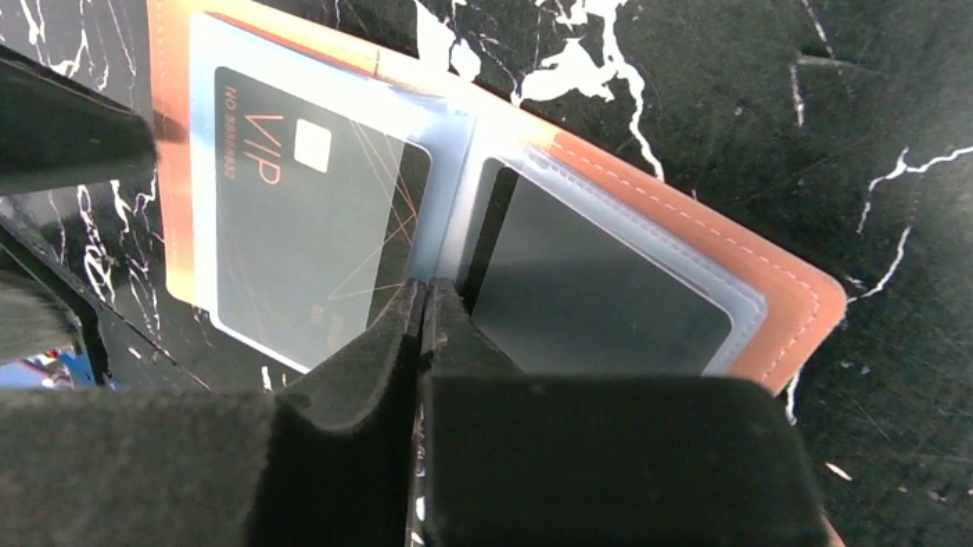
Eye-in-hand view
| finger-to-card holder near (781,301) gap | 3 inches |
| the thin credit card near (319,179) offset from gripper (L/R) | 1 inch left |
